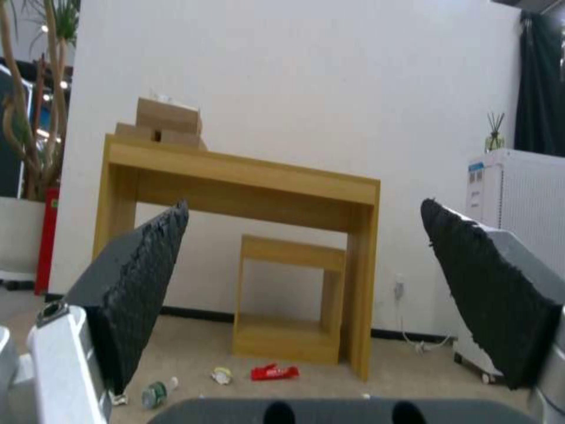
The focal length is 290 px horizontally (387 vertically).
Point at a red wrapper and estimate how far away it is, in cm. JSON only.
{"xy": [274, 371], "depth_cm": 130.7}
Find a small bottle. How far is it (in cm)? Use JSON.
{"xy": [156, 392], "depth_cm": 100.6}
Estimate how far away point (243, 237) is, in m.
1.543
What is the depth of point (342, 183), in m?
1.469
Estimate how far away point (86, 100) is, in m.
1.893
